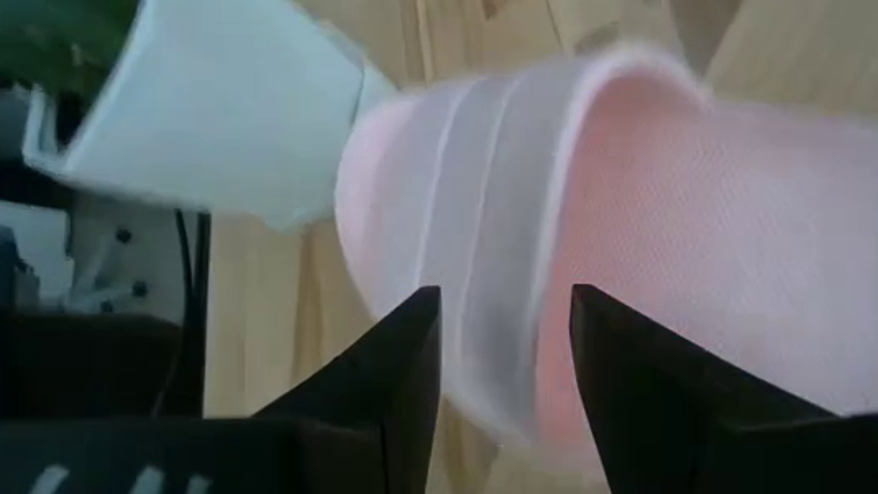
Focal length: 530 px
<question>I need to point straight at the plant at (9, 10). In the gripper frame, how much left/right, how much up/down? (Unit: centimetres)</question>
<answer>left: 18.3 centimetres; up: 5.8 centimetres</answer>
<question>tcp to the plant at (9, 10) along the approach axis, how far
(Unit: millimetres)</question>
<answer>119 millimetres</answer>
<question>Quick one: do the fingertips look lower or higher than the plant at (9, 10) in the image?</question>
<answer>lower</answer>
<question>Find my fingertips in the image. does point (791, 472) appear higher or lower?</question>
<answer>lower</answer>
